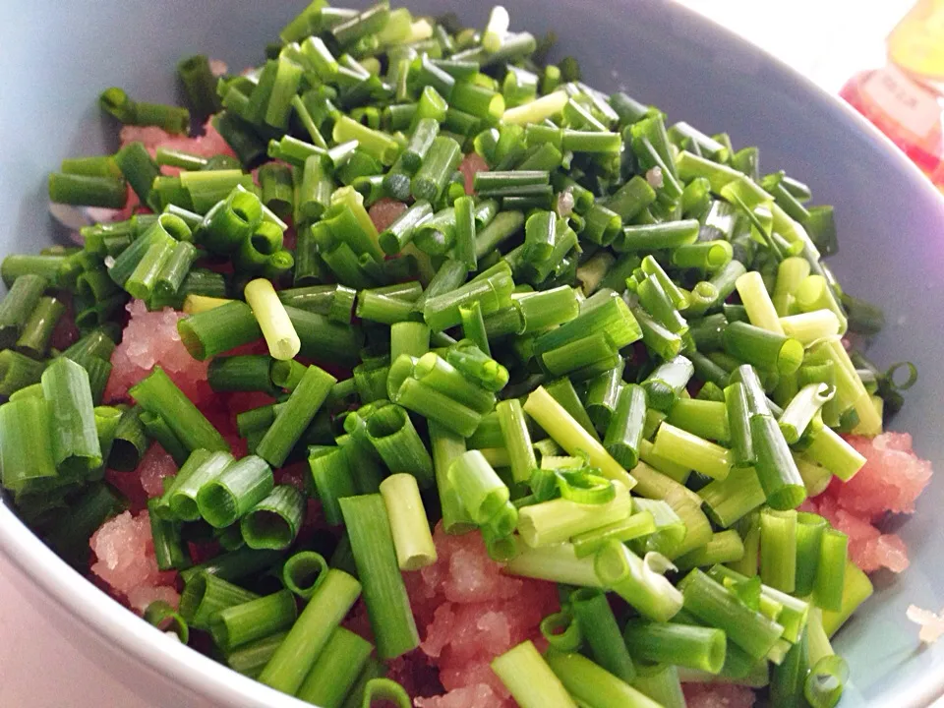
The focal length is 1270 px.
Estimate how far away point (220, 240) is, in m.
0.214
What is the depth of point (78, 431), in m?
0.193
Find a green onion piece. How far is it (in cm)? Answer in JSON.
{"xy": [380, 575], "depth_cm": 18.8}
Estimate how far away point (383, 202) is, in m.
0.229
